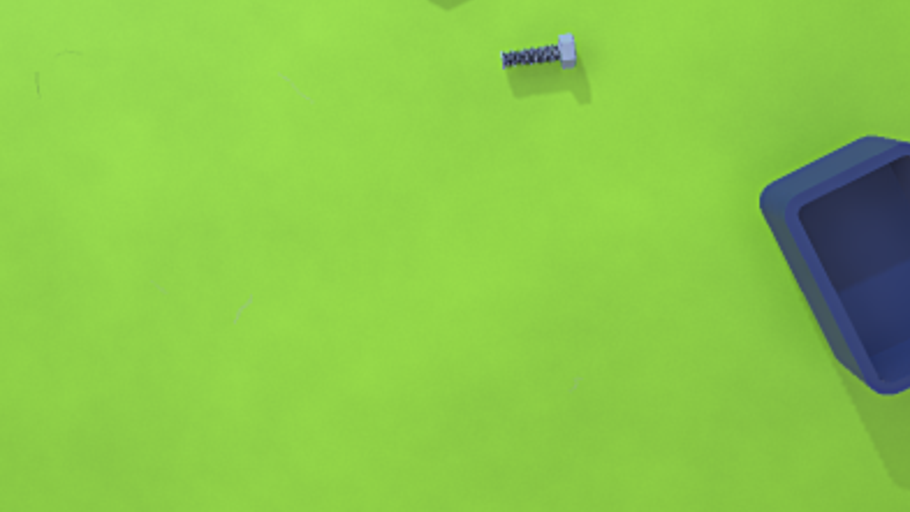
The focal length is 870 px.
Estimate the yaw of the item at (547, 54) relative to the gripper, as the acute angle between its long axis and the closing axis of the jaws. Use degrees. About 8°.
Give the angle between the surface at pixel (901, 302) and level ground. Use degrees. About 0°.
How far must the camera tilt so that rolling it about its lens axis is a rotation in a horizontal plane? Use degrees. About 13°.
